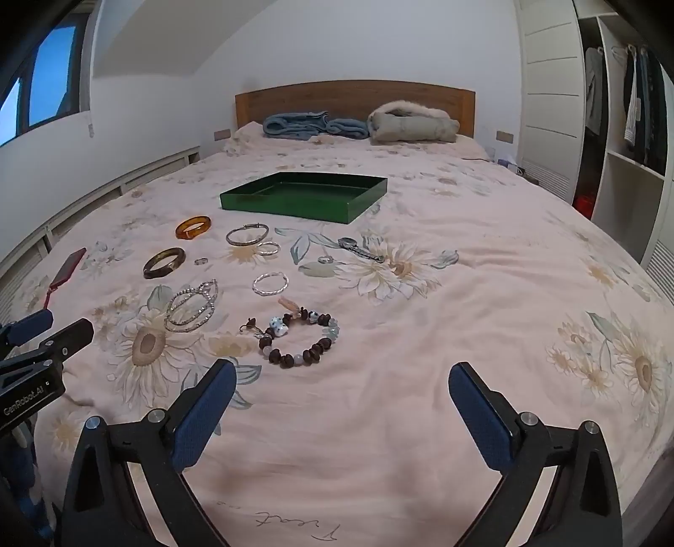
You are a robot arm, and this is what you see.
Query: Estimate, in the real 3D scene, the distance from the spot at (237, 425) to the spot at (534, 201). Report lengths in centimeters.
Result: ~81.8cm
Query: Depth of the spot at (444, 215) from the viewer (centimeters)?
Result: Maybe 42.2cm.
Query: Now determine: the spot at (534, 201) or the spot at (544, 394), which is farther from the camera?
Result: It would be the spot at (534, 201).
Query: Camera distance of the spot at (237, 425) (centimeters)?
Result: The camera is 15.6cm from the spot at (237, 425).
Query: From where this photo was taken, how far away is the spot at (528, 246) (centimeters)?
Result: I'd estimate 33.8cm.
Query: camera distance: the spot at (548, 173) less than the spot at (201, 137)?
Result: yep
